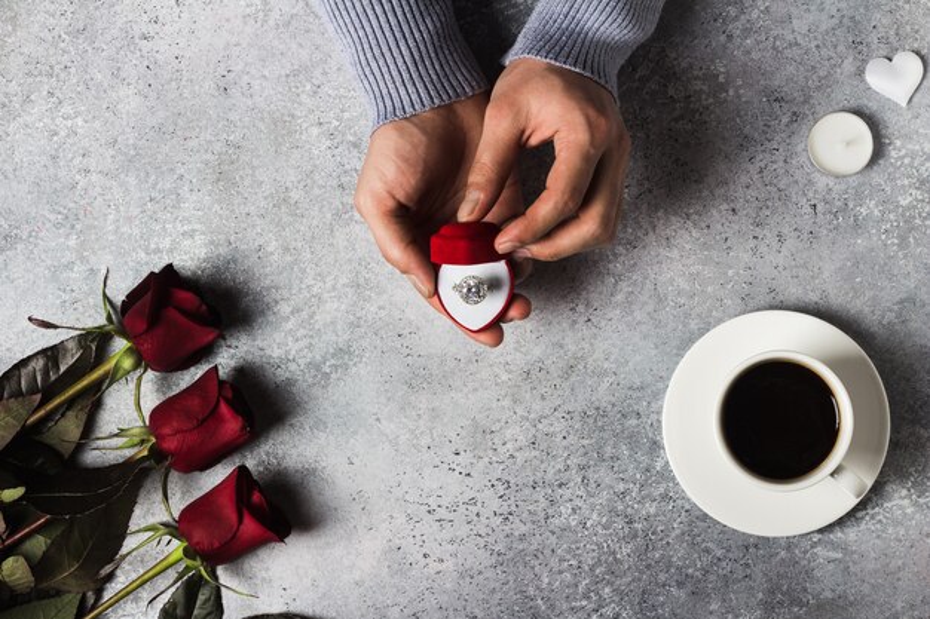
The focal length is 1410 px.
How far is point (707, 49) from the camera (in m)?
0.902
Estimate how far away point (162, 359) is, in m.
0.889
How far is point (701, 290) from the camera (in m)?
0.903
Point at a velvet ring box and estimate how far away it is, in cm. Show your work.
Location: (471, 273)
Edge pixels: (459, 224), (485, 328)
Size in the image = √((485 - 459)² + (328 - 224)²) = 107 px
Real size ≈ 6.3 cm
Depth = focal length × real size / size in the image = 1410 × 6.3 / 107 = 83.0 cm
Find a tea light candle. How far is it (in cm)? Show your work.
Location: (840, 144)
Edge pixels: (807, 150), (871, 137)
Size in the image = √((871 - 807)² + (150 - 137)²) = 65 px
Real size ≈ 4.1 cm
Depth = focal length × real size / size in the image = 1410 × 4.1 / 65 = 88.9 cm
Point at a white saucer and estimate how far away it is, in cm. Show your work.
Location: (701, 411)
Edge pixels: (704, 509), (841, 331)
Size in the image = √((841 - 704)² + (509 - 331)²) = 225 px
Real size ≈ 13.9 cm
Depth = focal length × real size / size in the image = 1410 × 13.9 / 225 = 87.1 cm
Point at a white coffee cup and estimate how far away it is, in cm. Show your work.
Location: (835, 454)
Edge pixels: (745, 361), (854, 498)
Size in the image = √((854 - 745)² + (498 - 361)²) = 175 px
Real size ≈ 10.3 cm
Depth = focal length × real size / size in the image = 1410 × 10.3 / 175 = 83.0 cm
